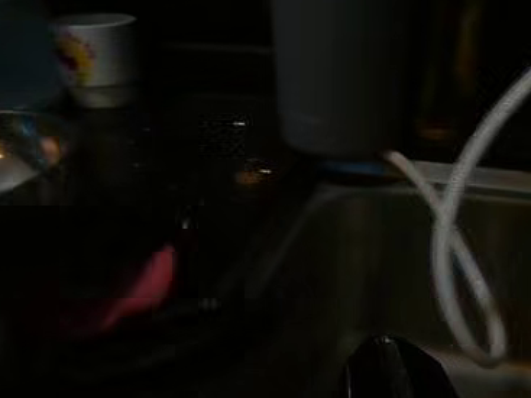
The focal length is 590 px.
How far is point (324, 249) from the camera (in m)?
0.502
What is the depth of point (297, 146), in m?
0.504
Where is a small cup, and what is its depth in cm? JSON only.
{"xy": [97, 58], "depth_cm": 57.5}
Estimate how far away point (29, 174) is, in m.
0.328
